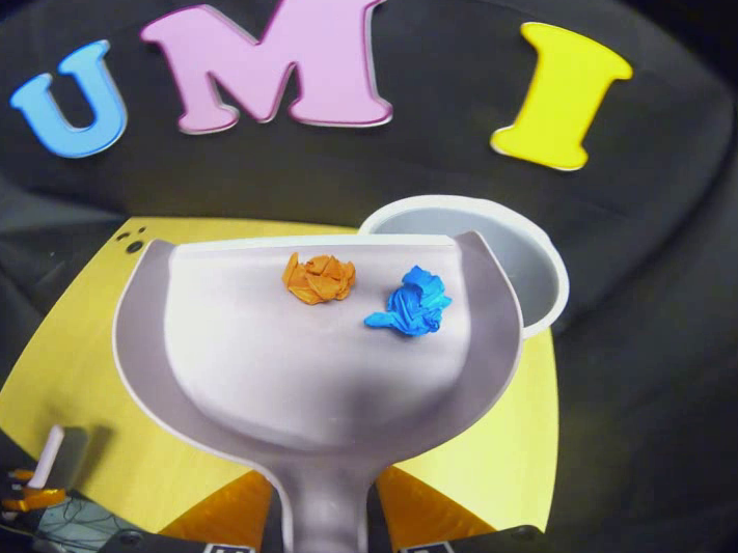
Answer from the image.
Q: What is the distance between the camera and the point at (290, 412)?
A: It's roughly 14.5 centimeters from the lens.
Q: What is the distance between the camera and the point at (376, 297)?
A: It's roughly 18.5 centimeters from the lens.
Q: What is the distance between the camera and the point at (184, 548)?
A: It's roughly 4.6 centimeters from the lens.
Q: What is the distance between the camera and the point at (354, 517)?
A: It's roughly 8.0 centimeters from the lens.
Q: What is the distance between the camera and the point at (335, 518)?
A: It's roughly 8.0 centimeters from the lens.
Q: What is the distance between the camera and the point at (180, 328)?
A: It's roughly 16.3 centimeters from the lens.
